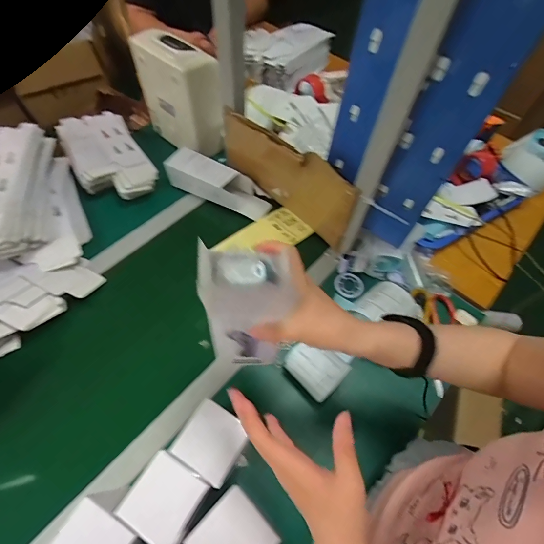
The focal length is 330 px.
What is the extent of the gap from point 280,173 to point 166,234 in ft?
0.97

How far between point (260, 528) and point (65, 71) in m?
2.36

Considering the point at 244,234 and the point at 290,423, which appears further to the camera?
the point at 244,234

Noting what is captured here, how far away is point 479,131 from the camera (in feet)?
3.00

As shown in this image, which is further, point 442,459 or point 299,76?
point 299,76

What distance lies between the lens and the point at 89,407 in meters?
0.73

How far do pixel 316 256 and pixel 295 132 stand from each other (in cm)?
27.6

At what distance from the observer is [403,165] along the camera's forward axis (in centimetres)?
54.1

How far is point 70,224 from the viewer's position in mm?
674

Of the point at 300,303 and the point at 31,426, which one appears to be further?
the point at 31,426

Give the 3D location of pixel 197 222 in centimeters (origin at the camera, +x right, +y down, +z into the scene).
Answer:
(-17.5, -11.5, 76.2)

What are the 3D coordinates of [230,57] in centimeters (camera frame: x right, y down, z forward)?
(-7.7, -39.3, 59.6)

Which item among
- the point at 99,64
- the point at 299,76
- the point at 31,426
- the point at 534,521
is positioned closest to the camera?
the point at 534,521

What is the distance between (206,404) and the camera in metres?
0.41

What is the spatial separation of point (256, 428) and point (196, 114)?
708 mm

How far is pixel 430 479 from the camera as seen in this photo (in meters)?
0.32

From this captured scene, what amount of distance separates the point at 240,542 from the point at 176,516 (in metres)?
0.07

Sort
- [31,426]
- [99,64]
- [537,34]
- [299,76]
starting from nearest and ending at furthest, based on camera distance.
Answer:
1. [537,34]
2. [31,426]
3. [299,76]
4. [99,64]

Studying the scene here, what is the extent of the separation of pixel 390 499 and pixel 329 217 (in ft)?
1.59

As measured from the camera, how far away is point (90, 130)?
0.81m

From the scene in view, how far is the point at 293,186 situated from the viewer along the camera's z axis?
2.259ft

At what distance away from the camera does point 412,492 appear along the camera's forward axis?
328 mm

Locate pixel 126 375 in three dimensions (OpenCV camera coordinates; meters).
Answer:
(-0.342, 0.244, 0.767)
